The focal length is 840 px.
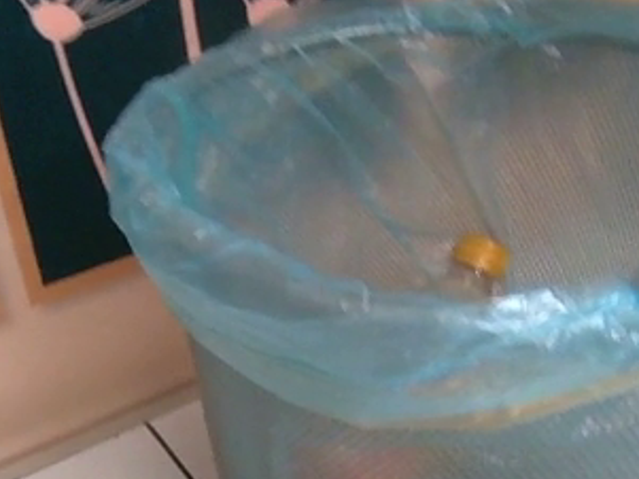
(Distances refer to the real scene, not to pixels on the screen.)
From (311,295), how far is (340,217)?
22.5cm

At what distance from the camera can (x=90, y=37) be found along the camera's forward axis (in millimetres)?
510

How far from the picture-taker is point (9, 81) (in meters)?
0.49

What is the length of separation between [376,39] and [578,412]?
238mm

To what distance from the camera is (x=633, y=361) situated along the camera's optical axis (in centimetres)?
22.1

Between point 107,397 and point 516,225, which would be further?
point 107,397

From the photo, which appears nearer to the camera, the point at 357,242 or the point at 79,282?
the point at 357,242

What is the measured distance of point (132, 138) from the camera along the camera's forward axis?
31.4cm

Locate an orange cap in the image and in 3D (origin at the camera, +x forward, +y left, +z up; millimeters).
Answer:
(476, 255), at (469, -86, -10)

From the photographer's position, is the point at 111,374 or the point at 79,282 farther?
the point at 111,374

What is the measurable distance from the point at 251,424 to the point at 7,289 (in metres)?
0.29

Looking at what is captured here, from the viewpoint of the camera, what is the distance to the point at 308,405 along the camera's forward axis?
250 millimetres

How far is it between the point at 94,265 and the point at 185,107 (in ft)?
0.80

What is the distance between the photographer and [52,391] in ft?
1.93

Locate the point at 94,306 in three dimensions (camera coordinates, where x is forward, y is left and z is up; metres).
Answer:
(0.584, 0.159, -0.047)

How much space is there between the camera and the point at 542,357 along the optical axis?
22.0 centimetres

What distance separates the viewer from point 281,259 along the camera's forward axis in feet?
0.81

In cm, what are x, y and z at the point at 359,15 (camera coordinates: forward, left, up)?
(43.3, -1.9, 10.9)
